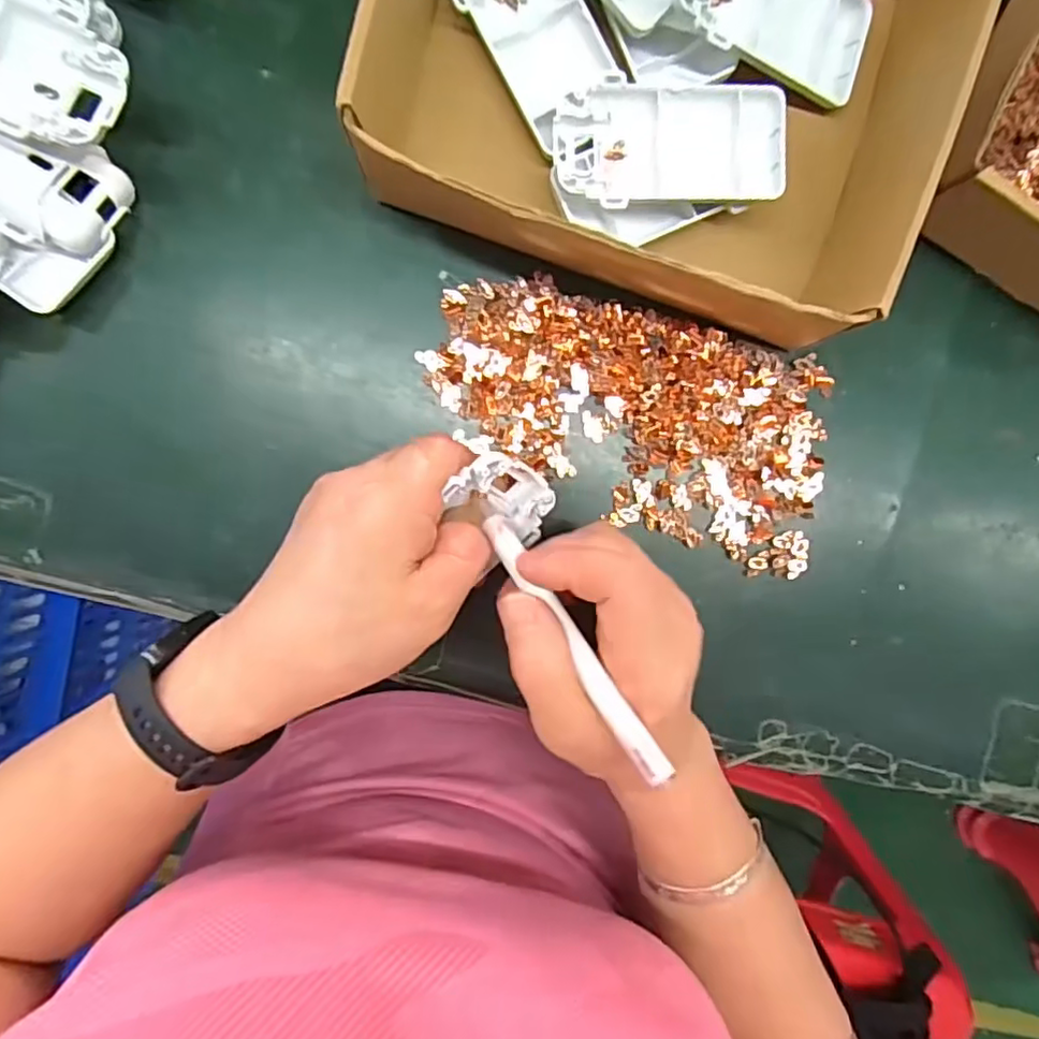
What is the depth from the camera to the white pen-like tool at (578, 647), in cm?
23.9
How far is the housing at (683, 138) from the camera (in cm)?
27.3
